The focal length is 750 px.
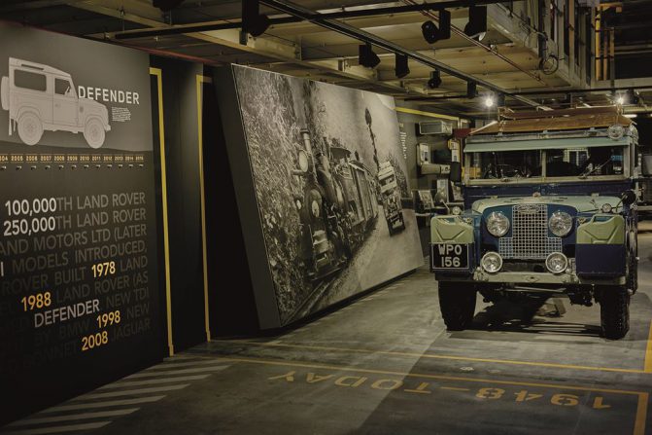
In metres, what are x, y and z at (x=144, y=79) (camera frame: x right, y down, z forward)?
(-1.78, -1.35, 7.39)

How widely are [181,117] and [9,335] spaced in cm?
311

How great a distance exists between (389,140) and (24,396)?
8.71m

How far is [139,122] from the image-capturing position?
24.0 feet

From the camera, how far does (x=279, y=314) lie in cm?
870

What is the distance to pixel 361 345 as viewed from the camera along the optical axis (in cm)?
824

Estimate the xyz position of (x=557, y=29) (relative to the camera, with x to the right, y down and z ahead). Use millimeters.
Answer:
(4848, -3931, 15820)

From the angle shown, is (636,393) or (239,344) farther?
(239,344)

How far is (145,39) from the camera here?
11.1 metres

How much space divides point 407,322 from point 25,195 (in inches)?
199

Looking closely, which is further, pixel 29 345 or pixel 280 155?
pixel 280 155

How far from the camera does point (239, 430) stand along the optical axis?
5613 millimetres

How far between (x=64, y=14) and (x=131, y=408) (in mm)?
5825

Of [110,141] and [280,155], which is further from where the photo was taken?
[280,155]

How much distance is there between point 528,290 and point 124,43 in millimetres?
7118

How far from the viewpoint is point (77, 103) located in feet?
21.5

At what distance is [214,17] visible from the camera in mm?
9031

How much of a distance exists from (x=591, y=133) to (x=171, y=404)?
6010 millimetres

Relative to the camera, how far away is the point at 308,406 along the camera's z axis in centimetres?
614

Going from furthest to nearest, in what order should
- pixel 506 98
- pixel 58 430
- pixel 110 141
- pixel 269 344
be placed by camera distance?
pixel 506 98 → pixel 269 344 → pixel 110 141 → pixel 58 430

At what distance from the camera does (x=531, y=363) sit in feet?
24.0

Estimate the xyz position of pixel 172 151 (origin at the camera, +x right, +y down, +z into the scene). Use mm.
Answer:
(-1620, -697, 7965)

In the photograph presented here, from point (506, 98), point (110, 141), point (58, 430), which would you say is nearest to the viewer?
point (58, 430)
